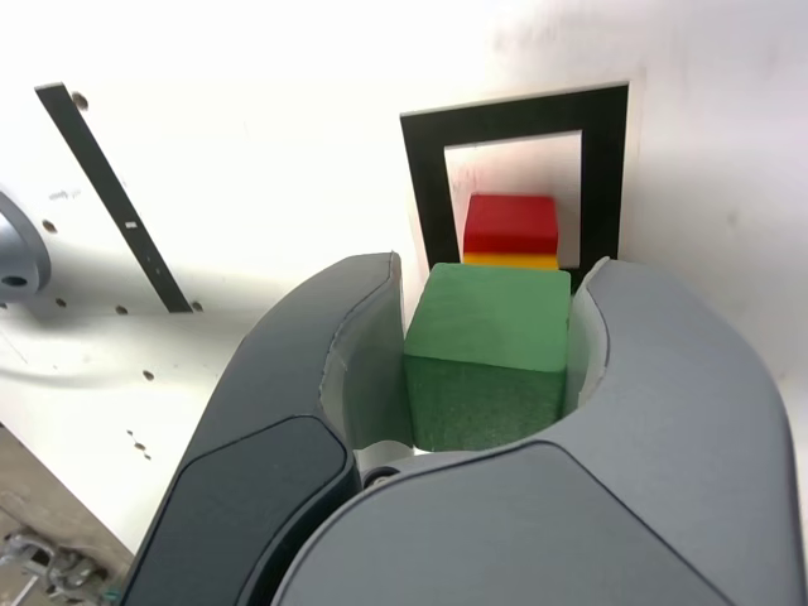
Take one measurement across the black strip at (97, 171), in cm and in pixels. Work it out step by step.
Real span ≈ 14.7 cm
Edge pixels: (48, 86), (178, 310)
Span in pixels = √((178 - 48)² + (310 - 86)²) = 259 px
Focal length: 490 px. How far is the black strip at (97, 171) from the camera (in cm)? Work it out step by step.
Depth = focal length × real span / span in pixels = 490 × 14.7 / 259 = 27.8 cm
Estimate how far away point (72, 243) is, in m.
0.319
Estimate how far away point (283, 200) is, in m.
0.267
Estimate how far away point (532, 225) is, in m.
0.215
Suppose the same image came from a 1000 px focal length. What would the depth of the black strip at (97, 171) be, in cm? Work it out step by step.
Depth = focal length × real span / span in pixels = 1000 × 14.7 / 259 = 56.8 cm
